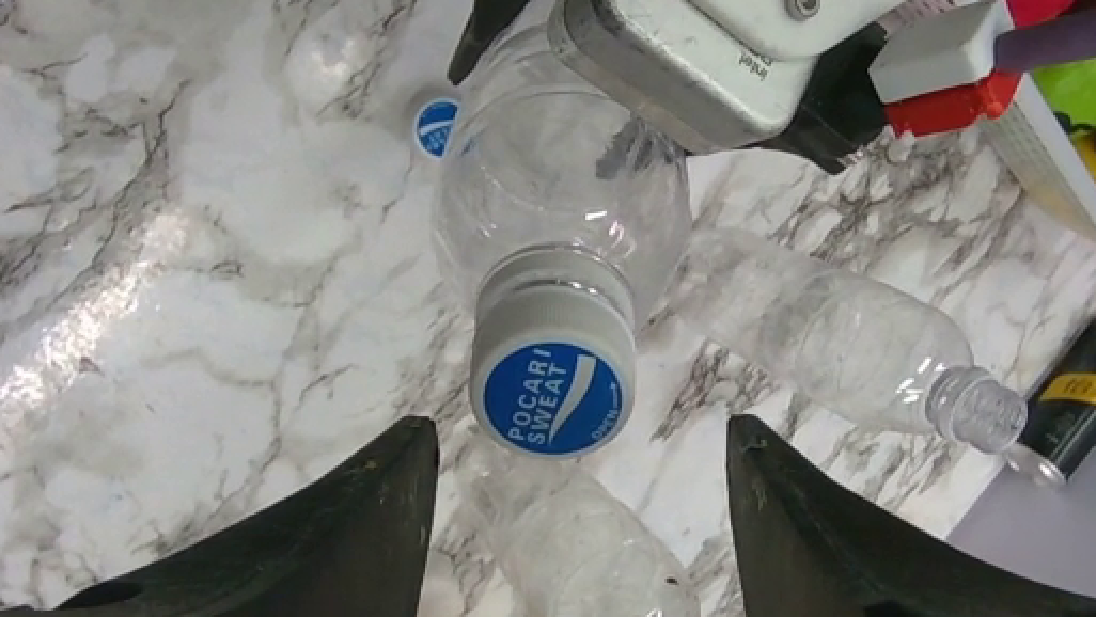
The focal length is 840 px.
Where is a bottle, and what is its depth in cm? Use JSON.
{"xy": [859, 346], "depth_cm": 36.2}
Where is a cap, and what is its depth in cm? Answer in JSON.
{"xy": [552, 372], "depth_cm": 14.4}
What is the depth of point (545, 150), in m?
0.173
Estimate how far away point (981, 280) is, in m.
0.624
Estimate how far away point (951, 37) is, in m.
0.131
